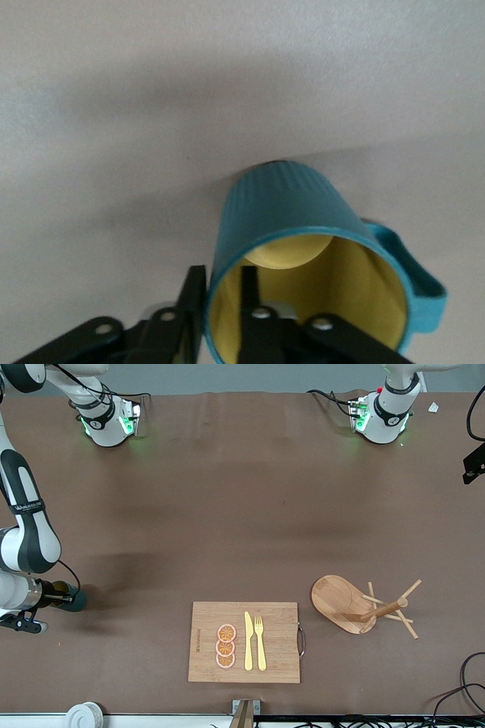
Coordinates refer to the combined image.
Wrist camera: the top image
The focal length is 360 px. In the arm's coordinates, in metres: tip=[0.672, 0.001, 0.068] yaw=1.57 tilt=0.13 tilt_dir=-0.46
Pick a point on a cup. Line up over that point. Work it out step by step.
Cup: pixel (287, 214)
Spot straight below the gripper: (222, 286)
Error right in the image ≈ 0.028 m
Error up in the image ≈ 0.039 m
Image right, in the arm's axes = (cos(yaw), sin(yaw)) = (cos(1.57), sin(1.57)) = (0.001, 1.000)
Image up, in the arm's axes = (-sin(yaw), cos(yaw)) = (-1.000, 0.001)
Move = error right × image right + error up × image up = 0.028 × (0.001, 1.000) + 0.039 × (-1.000, 0.001) = (-0.039, 0.028) m
Target = tip + move = (0.672, 0.001) + (-0.039, 0.028) = (0.633, 0.029) m
Length of the move = √((-0.039)² + 0.028²) = 0.048 m
Lined up to begin with (within 0.02 m)? 0.048 ≥ 0.02, so no
